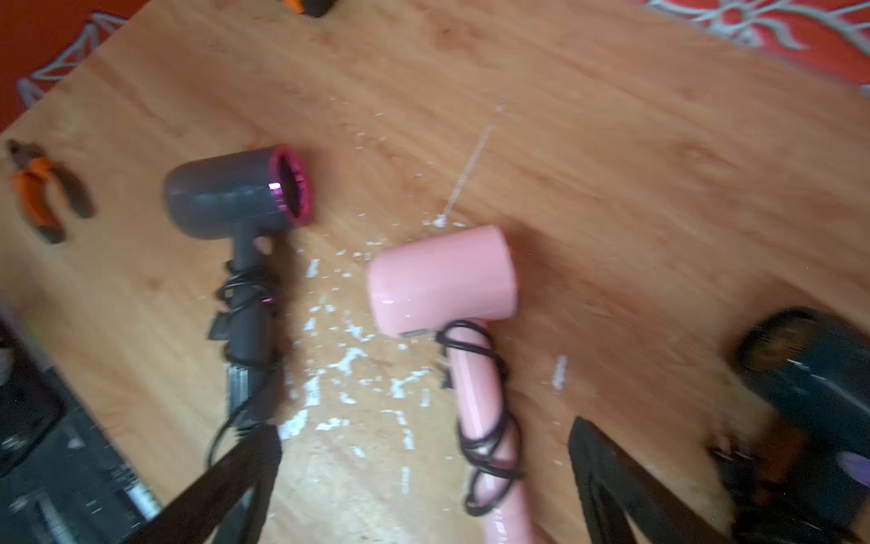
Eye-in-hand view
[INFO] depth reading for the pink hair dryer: 229 mm
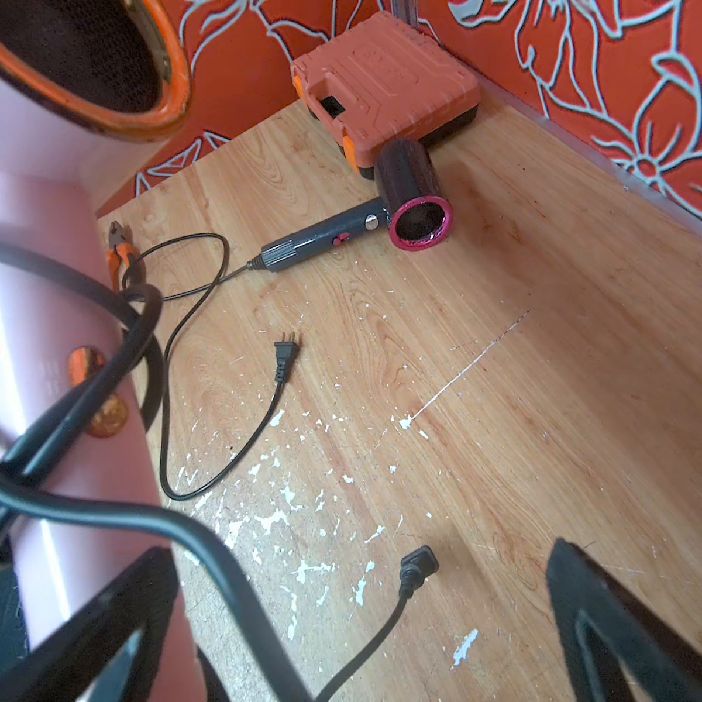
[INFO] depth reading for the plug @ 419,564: 327 mm
